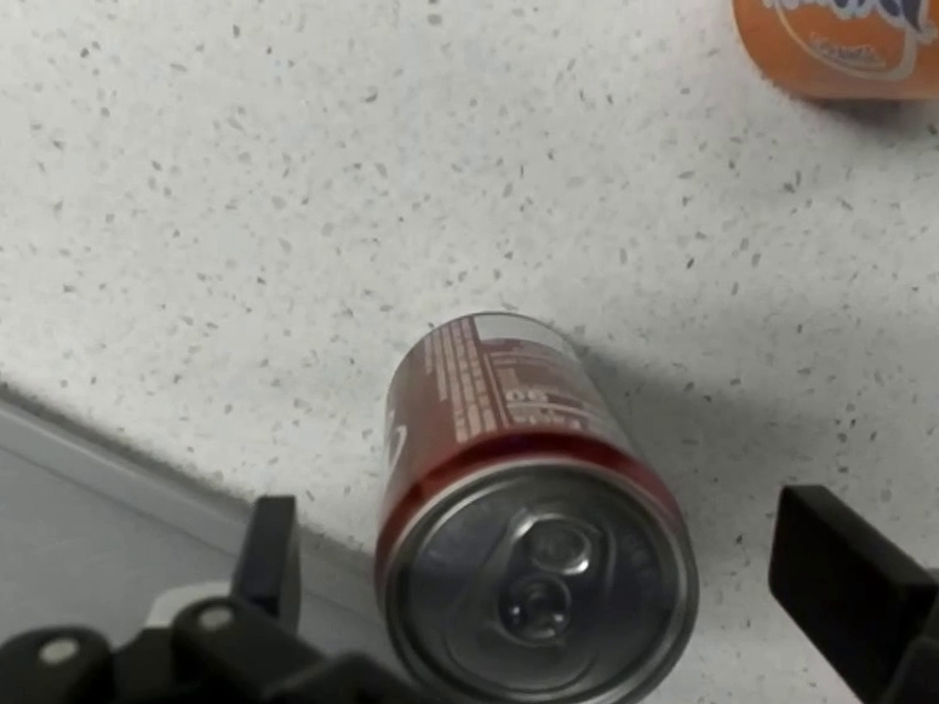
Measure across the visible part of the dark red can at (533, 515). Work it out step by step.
Actual size ≈ 4.9 cm
Opposite edges: (381, 505), (686, 526)
Size in the image = sqrt((686 - 381)^2 + (526 - 505)^2) = 306 px
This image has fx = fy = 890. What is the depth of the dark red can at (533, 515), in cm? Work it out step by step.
Depth = focal length * actual size / size in the image = 890 * 4.9 / 306 = 14.3 cm
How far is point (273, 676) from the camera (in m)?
0.100
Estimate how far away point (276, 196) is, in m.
0.231
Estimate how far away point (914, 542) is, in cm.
25.5
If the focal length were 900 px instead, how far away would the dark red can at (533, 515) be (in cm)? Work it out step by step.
Depth = focal length * actual size / size in the image = 900 * 4.9 / 306 = 14.4 cm
